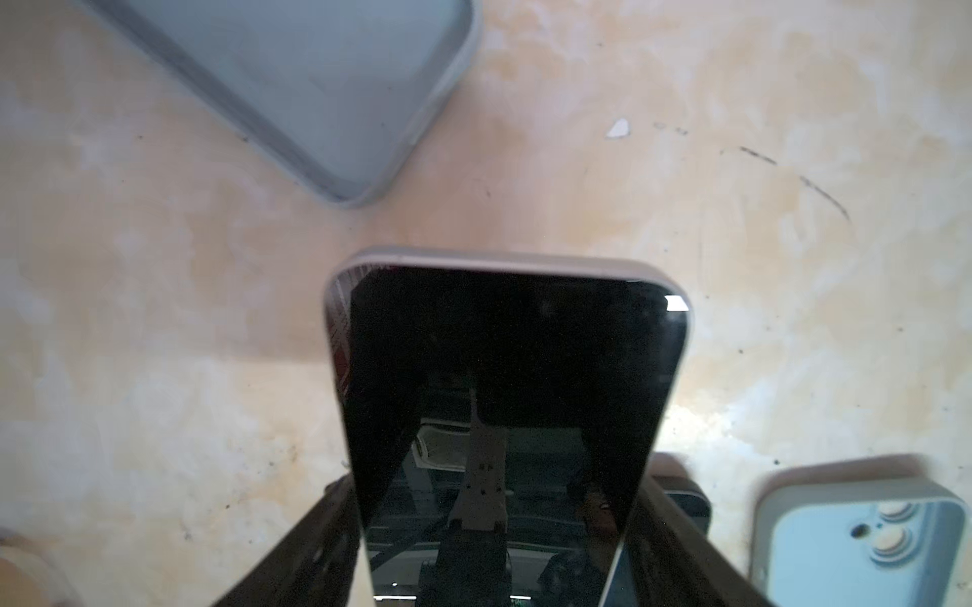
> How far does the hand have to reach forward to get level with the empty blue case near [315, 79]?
2.4 in.
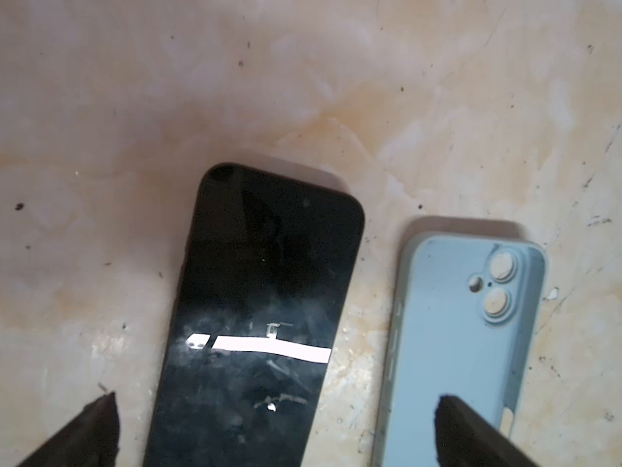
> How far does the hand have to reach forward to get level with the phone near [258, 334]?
2.0 in.
